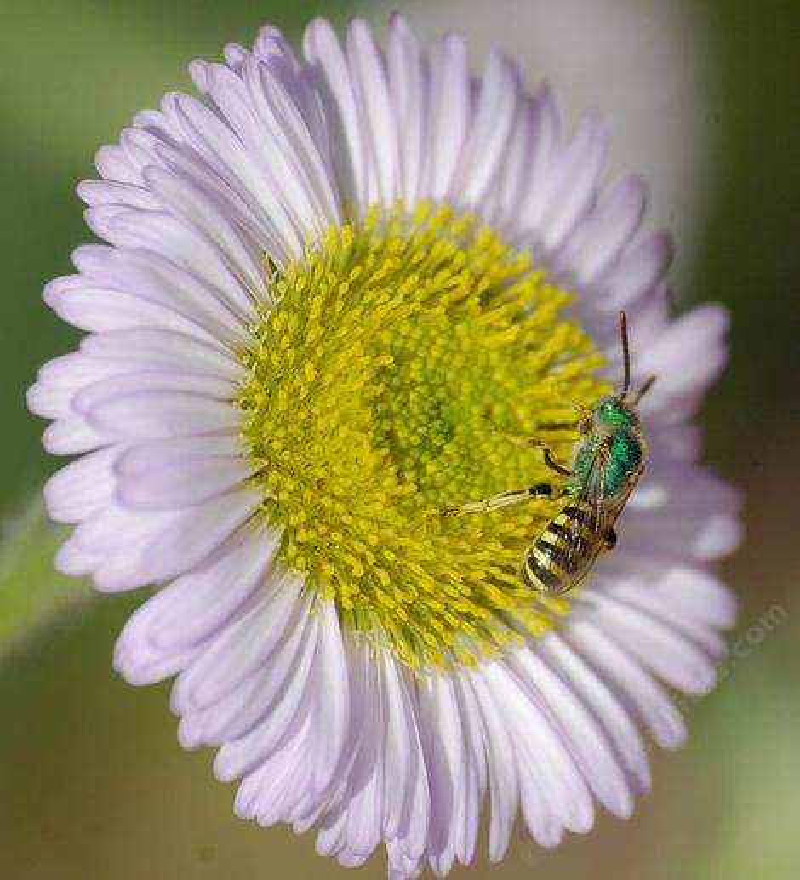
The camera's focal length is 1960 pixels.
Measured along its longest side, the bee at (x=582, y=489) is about 0.012 metres.
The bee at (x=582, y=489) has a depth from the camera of 0.081 metres.
